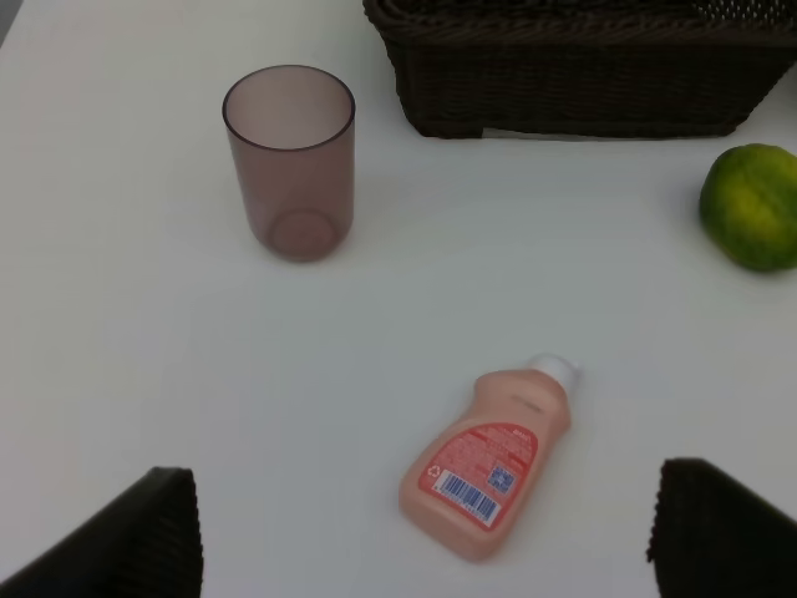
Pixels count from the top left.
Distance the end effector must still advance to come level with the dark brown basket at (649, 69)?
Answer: 39.0 centimeters
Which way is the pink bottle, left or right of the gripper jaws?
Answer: right
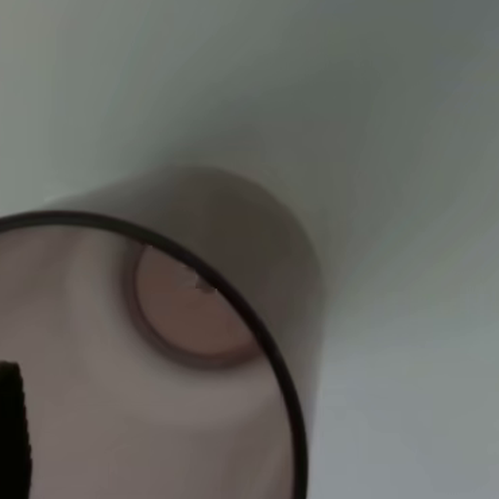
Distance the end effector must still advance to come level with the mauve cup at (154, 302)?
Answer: 9.2 centimeters
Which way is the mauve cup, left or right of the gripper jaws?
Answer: left
